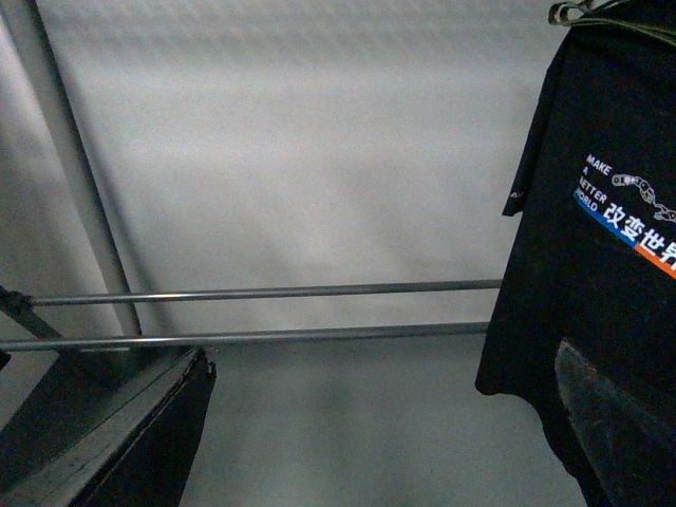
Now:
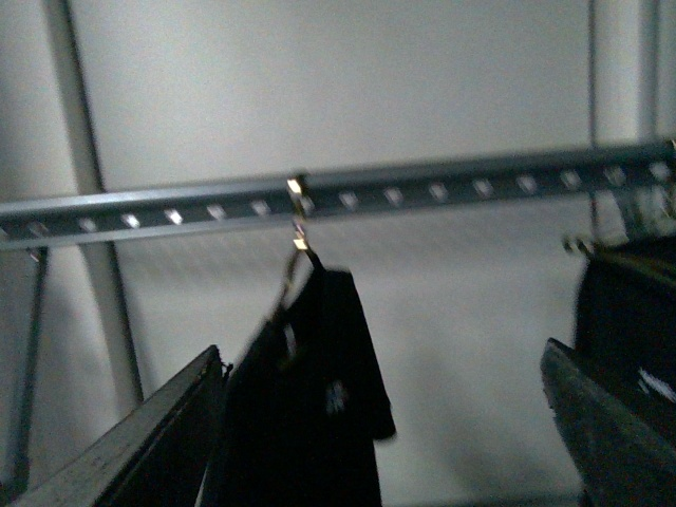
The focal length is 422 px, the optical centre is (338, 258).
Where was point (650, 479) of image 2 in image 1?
on the gripper
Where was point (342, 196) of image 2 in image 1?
out of view
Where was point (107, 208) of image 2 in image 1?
out of view
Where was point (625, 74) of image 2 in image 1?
out of view
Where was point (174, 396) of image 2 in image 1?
on the gripper
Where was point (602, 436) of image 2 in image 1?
on the gripper
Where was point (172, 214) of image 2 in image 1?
out of view
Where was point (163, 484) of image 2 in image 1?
on the gripper
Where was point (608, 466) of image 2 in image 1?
on the gripper
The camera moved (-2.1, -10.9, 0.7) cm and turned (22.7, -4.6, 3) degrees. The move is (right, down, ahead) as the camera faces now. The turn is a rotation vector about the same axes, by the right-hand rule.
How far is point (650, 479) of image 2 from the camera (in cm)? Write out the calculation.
Same point in image 1: it moves with the camera, so can't triangulate
Estimated depth ~ 6.7 cm
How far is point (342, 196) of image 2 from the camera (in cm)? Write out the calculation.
Same point in image 1: out of view, so can't triangulate
Estimated depth ~ 50.5 cm
